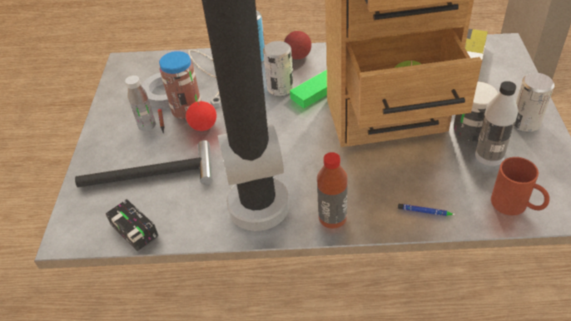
camera to the bottle at (498,125) distance pls
Roughly is fine.
~4 feet

Is distance camera to the ball at (299,44) smaller than 10 feet?
yep

What's the length of the vector from the marker at (424,209) to point (30,99)? Roughly is fine.
~7 feet

Determine whether point (143,127) is positioned farther from the camera than the marker at (424,209).
yep

